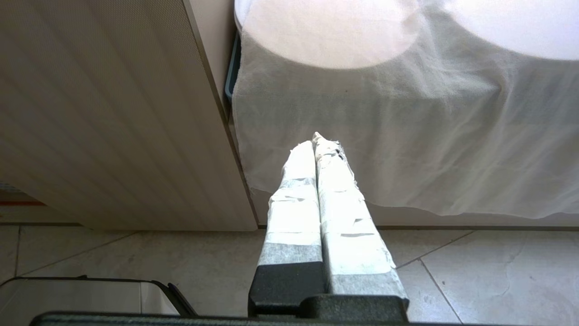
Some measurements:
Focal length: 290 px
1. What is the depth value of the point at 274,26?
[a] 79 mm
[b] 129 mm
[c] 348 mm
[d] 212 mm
c
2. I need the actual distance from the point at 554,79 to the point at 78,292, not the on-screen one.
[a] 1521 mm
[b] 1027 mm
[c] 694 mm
c
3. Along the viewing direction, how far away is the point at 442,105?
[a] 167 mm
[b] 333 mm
b
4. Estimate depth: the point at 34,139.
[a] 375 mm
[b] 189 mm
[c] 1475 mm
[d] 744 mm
a
